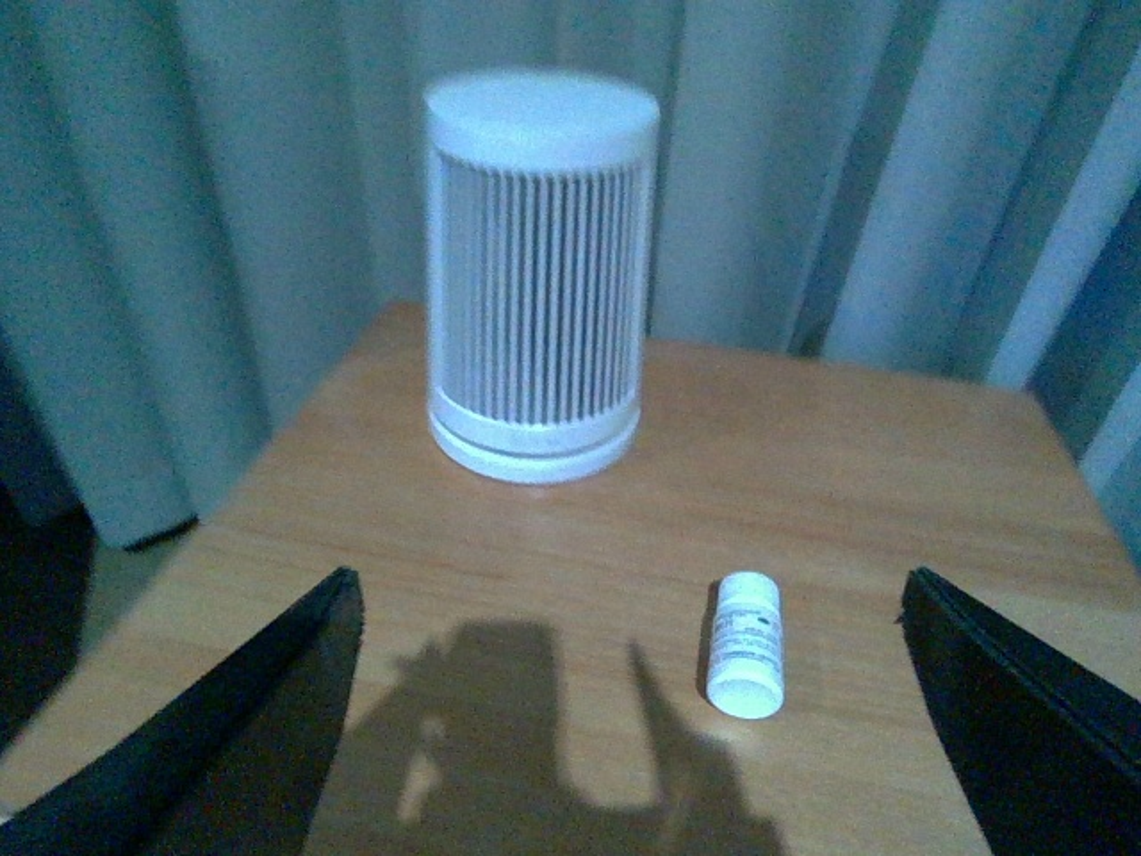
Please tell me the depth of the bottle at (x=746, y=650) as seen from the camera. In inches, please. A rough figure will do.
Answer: The camera is 11 in from the bottle at (x=746, y=650).
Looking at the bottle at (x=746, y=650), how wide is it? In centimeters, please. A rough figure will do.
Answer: My estimate is 3 cm.
